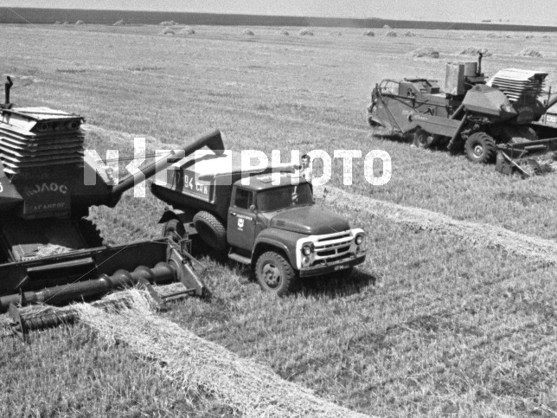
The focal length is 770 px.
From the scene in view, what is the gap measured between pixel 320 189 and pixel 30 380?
1081 centimetres

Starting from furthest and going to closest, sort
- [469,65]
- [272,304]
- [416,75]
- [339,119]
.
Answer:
1. [416,75]
2. [339,119]
3. [469,65]
4. [272,304]

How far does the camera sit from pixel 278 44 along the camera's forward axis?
234 ft

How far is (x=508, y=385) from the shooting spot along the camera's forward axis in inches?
366

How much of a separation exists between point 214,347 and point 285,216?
2.80m

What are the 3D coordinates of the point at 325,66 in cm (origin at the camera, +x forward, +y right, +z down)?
(5112, 314, -953)

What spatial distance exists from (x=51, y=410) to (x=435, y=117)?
17.3 m

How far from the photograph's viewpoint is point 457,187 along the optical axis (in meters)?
19.1

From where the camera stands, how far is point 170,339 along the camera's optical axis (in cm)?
994

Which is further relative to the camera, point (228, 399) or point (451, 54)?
point (451, 54)

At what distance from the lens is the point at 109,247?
11.4 metres

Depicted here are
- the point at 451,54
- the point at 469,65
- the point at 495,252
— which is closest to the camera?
the point at 495,252

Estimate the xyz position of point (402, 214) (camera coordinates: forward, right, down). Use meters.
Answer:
(16.55, 2.64, 0.11)

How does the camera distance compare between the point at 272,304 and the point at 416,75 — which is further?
the point at 416,75

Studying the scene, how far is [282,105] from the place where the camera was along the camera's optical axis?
1281 inches

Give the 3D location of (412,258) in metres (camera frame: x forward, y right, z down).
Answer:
(13.76, 2.37, 0.87)

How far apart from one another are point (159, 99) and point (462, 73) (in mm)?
15331

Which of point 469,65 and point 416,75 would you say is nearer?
point 469,65

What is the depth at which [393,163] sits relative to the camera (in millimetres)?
21564

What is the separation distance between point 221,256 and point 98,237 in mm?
2125

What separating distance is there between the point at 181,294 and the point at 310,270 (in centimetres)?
193

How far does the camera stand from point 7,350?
30.9ft

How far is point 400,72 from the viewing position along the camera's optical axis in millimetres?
47151
